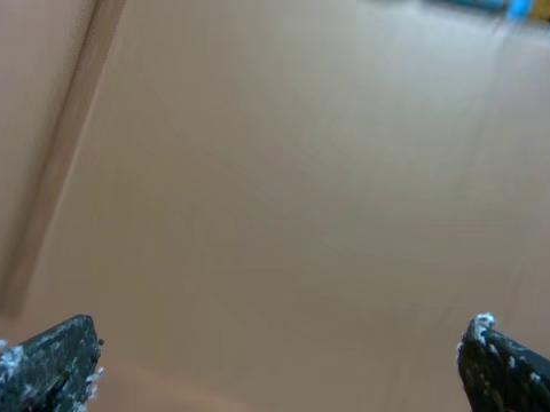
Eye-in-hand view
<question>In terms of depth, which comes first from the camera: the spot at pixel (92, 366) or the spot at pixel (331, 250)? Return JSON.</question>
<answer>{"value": "spot at pixel (92, 366)"}</answer>
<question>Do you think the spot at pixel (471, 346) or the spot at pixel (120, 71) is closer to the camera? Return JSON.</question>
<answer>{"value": "spot at pixel (471, 346)"}</answer>
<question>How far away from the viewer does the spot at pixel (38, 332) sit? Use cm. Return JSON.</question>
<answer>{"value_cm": 67.2}</answer>
